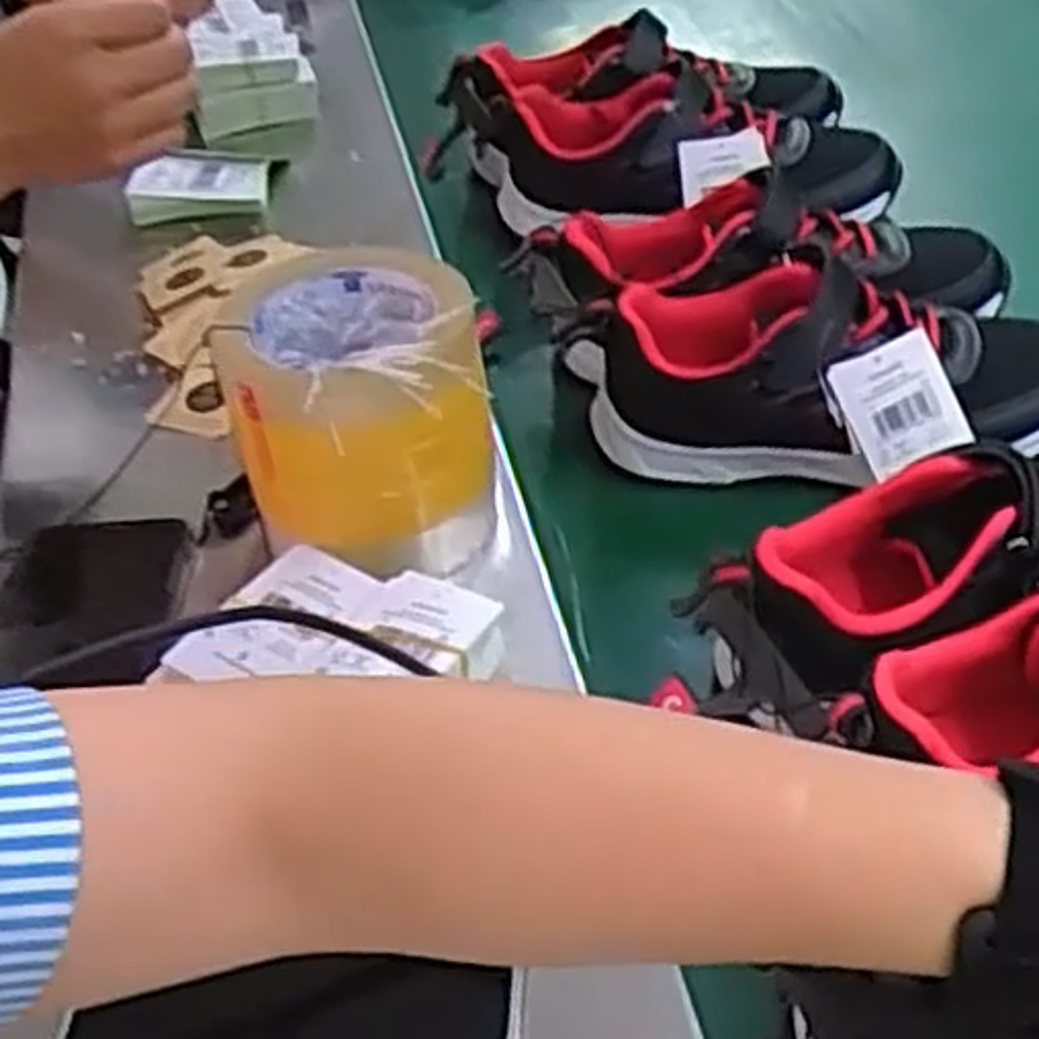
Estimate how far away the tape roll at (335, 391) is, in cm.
59.9
